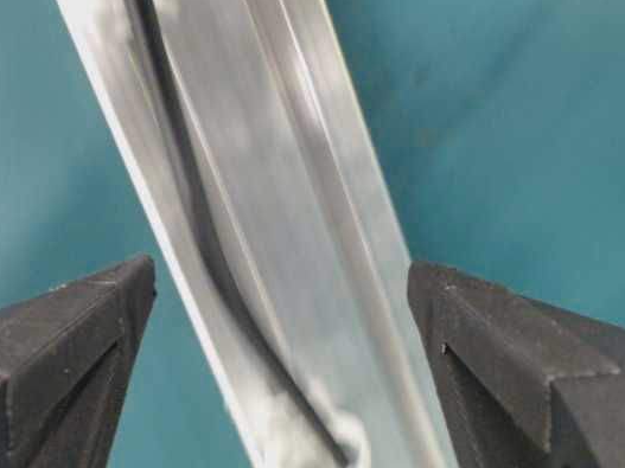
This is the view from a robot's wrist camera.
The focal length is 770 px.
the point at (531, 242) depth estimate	248 mm.
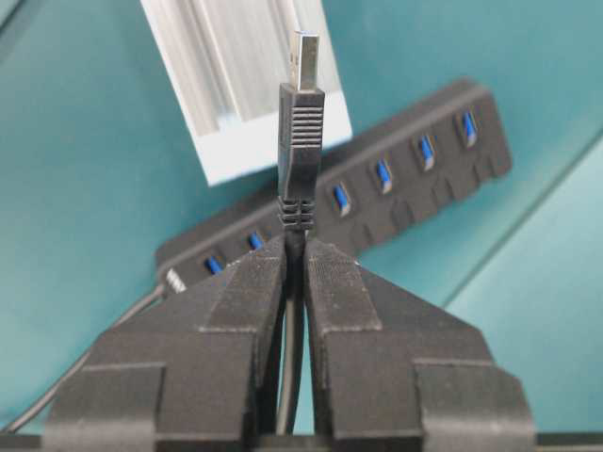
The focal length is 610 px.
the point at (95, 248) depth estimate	268 mm.
